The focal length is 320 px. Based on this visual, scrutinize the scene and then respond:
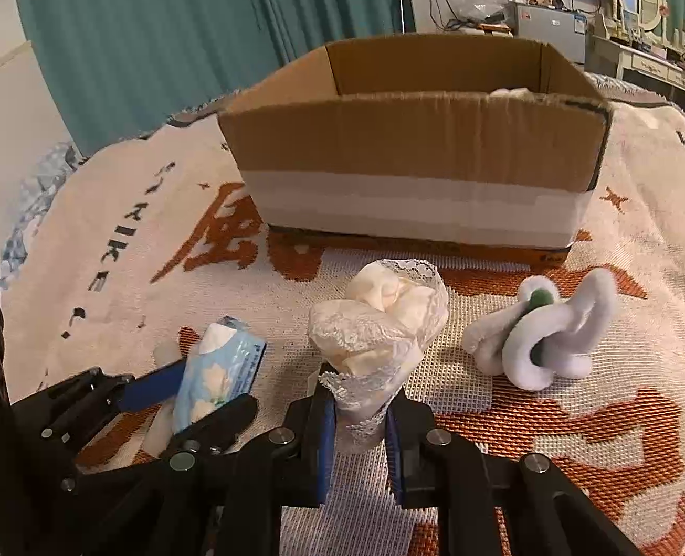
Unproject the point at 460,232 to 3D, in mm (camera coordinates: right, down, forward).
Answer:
(66, -26, 173)

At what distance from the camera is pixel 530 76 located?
21.8 cm

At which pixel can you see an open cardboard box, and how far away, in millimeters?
(412, 159), 146 millimeters

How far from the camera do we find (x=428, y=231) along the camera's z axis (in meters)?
0.180

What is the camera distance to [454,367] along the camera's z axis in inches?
5.68

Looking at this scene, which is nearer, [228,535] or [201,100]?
[228,535]

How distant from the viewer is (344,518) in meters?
0.110

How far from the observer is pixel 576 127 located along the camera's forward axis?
0.103 metres

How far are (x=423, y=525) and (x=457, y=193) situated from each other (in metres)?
0.155

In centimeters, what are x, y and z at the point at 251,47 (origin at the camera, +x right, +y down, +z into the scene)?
(-54.4, -133.6, 147.9)

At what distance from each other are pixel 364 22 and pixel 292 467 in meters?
2.206

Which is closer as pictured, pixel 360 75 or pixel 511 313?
pixel 511 313

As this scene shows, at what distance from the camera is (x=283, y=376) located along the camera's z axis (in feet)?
0.555

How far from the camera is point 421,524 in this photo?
100 millimetres

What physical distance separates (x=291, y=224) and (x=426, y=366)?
0.129 metres

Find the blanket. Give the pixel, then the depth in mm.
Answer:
(622,410), 98 mm

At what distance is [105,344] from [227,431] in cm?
20.9

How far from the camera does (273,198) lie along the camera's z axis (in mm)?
202

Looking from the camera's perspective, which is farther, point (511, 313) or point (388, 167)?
point (388, 167)
